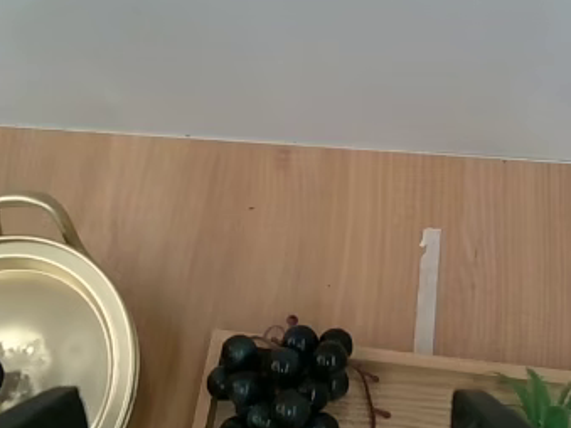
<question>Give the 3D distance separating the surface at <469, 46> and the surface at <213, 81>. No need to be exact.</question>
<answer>17 centimeters</answer>
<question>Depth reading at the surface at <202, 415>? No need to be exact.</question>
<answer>39 centimeters</answer>
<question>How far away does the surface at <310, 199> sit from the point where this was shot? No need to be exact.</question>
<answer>47 centimeters</answer>
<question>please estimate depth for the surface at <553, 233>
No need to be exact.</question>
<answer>43 centimeters</answer>
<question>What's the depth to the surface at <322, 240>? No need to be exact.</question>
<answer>45 centimeters</answer>
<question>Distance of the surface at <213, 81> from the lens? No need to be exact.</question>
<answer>44 centimeters</answer>
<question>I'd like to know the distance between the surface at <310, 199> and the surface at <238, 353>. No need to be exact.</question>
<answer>14 centimeters</answer>
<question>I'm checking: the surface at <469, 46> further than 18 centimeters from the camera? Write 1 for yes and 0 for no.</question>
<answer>1</answer>
